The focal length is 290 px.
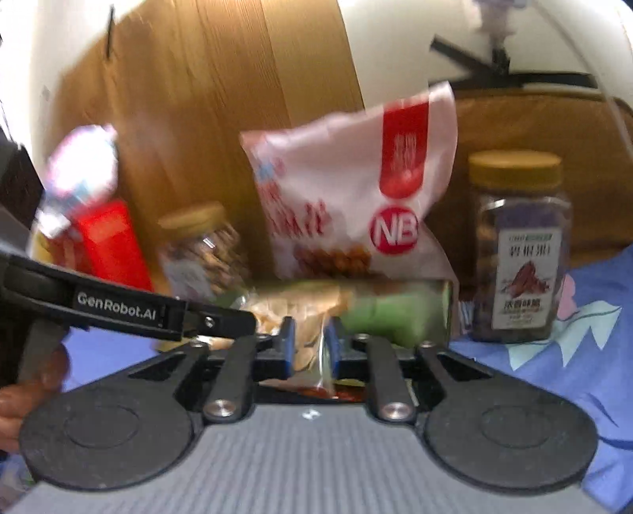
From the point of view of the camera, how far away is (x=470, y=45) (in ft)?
0.720

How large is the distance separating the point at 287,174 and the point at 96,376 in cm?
34.5

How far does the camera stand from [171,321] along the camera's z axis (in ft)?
0.344

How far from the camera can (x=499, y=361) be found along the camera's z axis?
0.193 m

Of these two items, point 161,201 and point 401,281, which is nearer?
point 401,281

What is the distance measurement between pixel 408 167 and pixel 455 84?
0.407 ft

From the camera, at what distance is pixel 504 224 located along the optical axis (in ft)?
0.627

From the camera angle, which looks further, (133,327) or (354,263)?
(354,263)

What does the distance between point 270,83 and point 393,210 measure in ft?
0.706

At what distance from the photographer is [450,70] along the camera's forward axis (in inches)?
9.58

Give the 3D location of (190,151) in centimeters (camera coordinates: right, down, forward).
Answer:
(-16.7, -14.4, 37.9)

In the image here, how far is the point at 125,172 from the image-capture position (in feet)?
1.418

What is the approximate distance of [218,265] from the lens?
1.105 ft

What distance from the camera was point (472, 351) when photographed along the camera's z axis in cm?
21.9

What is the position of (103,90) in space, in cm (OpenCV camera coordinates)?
(-37.8, -30.0, 38.6)

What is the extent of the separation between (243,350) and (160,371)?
2.7 cm

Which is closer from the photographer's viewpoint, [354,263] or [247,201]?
[354,263]

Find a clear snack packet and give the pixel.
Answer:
[312,337]
